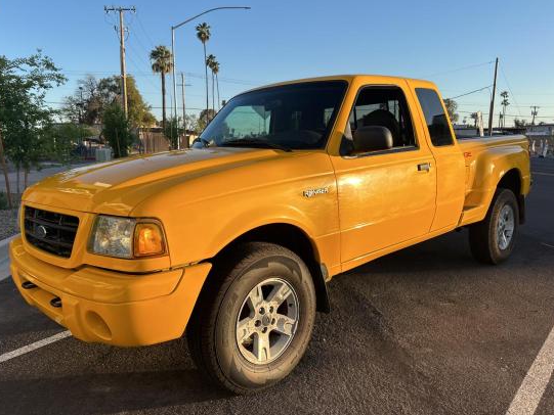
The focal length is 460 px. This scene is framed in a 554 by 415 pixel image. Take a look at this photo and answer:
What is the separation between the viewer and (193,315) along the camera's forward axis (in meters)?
2.58

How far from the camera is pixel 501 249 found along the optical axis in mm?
5330

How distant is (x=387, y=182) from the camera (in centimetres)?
360

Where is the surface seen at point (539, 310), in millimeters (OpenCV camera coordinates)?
(2278, 894, 4074)

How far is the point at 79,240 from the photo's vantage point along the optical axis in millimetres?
2488

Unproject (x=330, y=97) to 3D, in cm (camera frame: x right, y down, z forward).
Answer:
(41, -85, 357)

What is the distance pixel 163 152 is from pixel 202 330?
1.82m

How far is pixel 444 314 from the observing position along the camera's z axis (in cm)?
399

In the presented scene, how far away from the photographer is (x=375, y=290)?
179 inches

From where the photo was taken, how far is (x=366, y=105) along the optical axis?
154 inches

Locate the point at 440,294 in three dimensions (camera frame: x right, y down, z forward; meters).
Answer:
(1.56, 0.84, 4.45)

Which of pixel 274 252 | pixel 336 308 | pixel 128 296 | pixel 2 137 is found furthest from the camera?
pixel 2 137

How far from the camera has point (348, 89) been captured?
353 centimetres

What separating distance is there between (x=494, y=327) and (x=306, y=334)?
1.69 meters

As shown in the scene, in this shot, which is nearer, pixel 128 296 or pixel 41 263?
pixel 128 296

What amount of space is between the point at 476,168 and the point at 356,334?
7.45ft

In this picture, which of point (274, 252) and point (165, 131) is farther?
point (165, 131)

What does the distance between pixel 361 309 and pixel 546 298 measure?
5.78 feet

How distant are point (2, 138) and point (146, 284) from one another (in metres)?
7.89

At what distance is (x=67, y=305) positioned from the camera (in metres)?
2.45

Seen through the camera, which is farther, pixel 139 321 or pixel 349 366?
pixel 349 366

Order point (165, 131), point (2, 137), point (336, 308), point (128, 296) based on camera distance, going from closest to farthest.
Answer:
point (128, 296)
point (336, 308)
point (2, 137)
point (165, 131)

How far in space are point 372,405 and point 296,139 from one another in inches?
74.1
